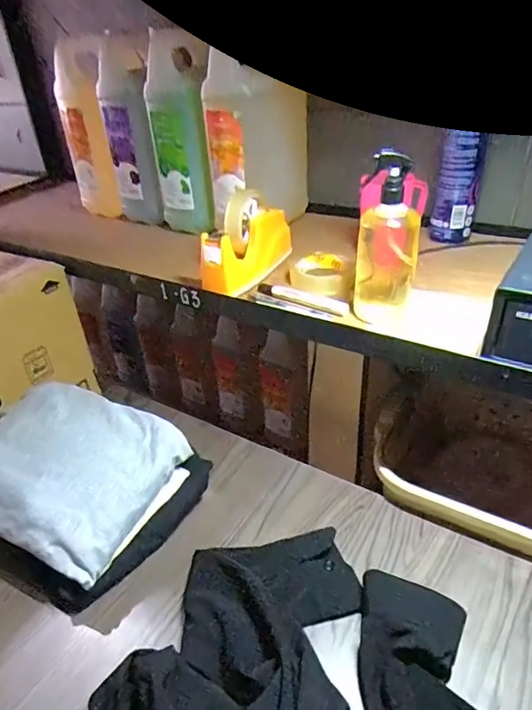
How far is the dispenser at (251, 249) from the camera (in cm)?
77.8
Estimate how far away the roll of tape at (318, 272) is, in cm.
78.9
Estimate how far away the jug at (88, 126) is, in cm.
101.5
